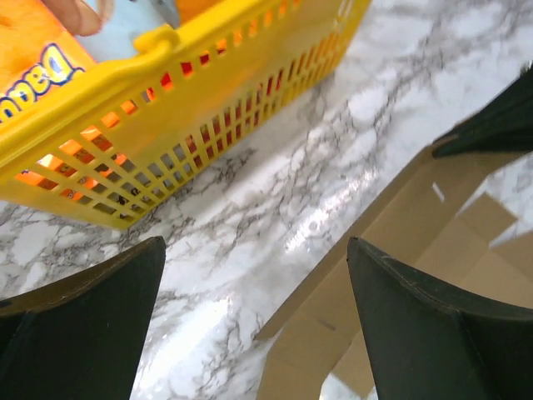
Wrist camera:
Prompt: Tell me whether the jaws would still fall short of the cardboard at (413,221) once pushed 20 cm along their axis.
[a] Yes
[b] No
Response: b

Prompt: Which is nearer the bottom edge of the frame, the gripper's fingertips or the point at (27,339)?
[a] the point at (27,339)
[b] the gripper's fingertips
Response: a

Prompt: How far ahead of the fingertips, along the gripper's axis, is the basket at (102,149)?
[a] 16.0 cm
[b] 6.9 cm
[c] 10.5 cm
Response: c

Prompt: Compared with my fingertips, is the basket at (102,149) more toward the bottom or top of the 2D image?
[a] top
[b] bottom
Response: a

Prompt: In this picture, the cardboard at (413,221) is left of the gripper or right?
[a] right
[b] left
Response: a

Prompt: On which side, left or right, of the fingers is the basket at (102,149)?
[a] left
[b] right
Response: a

